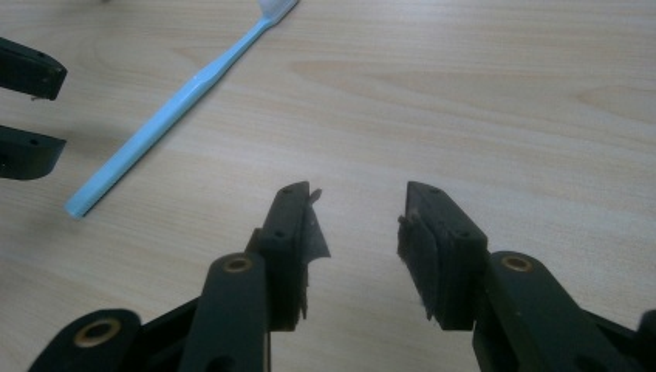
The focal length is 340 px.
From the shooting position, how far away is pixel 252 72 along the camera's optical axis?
192 millimetres

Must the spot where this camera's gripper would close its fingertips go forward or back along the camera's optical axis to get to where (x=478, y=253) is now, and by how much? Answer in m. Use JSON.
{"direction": "back", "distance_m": 0.039}

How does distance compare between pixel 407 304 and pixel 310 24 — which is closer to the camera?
pixel 407 304

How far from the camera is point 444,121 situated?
162mm

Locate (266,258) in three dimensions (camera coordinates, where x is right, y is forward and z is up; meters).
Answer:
(-0.013, 0.074, -0.016)

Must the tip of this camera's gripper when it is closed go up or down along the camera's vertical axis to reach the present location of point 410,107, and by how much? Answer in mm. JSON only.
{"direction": "up", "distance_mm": 48}

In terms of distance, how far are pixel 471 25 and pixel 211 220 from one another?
0.170 m

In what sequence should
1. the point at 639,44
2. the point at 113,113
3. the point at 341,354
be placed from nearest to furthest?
the point at 341,354 → the point at 639,44 → the point at 113,113

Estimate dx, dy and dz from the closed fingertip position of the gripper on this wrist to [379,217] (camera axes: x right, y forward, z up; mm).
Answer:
(15, 40, -6)

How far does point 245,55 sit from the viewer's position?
0.197 metres

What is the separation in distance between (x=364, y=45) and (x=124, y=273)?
0.560 ft

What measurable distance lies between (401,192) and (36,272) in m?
0.187

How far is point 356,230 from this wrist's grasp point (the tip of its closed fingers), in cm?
4.1

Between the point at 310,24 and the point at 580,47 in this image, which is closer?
the point at 580,47

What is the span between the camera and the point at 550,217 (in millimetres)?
140

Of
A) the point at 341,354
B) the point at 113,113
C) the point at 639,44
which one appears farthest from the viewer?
the point at 113,113

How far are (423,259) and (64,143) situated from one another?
0.163 metres

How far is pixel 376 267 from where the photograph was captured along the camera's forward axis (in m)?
0.145

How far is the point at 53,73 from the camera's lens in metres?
0.171

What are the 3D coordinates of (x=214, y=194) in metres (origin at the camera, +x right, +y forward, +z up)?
(-0.057, 0.169, -0.004)

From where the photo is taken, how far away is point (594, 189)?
0.140m

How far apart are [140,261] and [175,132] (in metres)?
0.071

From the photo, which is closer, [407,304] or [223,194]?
[407,304]

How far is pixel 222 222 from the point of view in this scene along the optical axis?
0.164 meters

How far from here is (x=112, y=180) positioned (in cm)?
17.9

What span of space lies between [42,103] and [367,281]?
0.744 feet

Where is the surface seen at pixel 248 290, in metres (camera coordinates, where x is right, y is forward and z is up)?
(-0.015, 0.063, -0.019)
